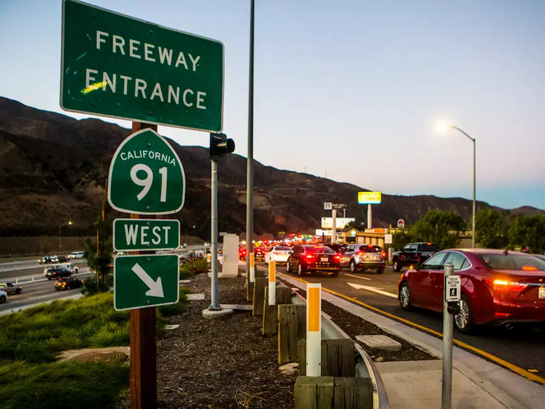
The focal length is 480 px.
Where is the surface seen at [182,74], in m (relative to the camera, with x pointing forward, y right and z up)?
(3.79, -0.71, 1.03)

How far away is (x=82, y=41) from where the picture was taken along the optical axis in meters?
3.35

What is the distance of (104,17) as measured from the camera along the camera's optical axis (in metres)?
3.45

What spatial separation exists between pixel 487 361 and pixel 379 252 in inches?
814

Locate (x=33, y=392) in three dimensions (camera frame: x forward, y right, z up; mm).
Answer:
(4399, -2183, -1723)

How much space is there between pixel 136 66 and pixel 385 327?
686cm

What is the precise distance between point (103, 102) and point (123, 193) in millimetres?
697

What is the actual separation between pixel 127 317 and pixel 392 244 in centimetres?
5060

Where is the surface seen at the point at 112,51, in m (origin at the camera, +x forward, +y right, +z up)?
(3.46, -1.15, 1.10)

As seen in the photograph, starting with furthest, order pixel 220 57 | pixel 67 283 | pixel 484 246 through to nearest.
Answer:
pixel 67 283 > pixel 484 246 > pixel 220 57

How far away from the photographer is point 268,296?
821 cm

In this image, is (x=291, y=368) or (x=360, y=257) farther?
(x=360, y=257)

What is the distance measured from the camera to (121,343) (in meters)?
7.44

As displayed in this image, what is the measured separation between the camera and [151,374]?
350 cm

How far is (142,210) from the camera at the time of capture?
3332 millimetres

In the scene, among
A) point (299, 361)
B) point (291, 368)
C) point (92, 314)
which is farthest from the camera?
point (92, 314)

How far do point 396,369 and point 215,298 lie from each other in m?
4.94

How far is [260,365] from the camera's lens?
20.2 ft

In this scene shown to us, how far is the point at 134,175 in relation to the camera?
3308mm

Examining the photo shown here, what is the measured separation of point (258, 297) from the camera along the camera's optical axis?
9.61 metres

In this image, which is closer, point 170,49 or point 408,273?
point 170,49

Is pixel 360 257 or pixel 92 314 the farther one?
pixel 360 257

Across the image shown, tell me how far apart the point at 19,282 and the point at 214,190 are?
6924 centimetres
